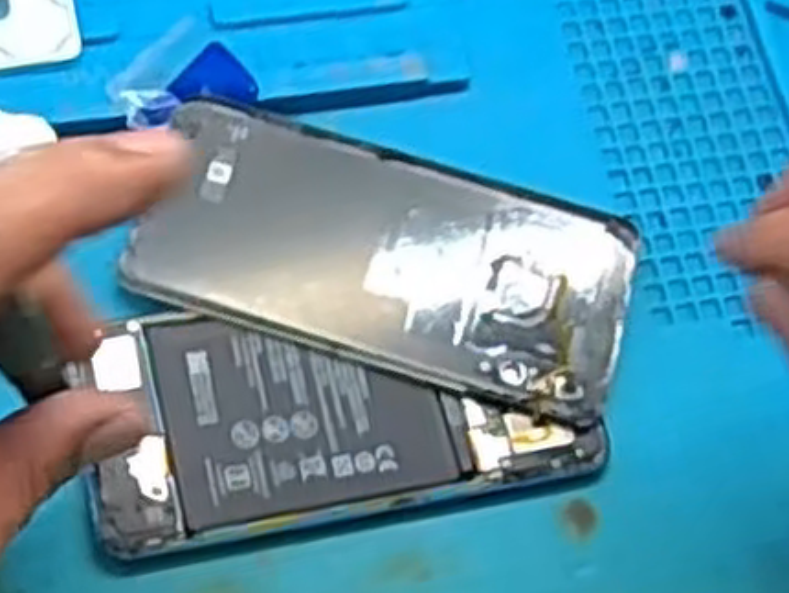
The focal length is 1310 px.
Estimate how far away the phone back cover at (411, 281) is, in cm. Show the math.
Edges: (135, 226), (617, 370)
Physical size ≈ 15.2 cm
Size in pixels = sqrt((617 - 135)^2 + (370 - 226)^2) = 503 px
Distance = focal length * physical size / size in pixels = 1310 * 15.2 / 503 = 39.6 cm
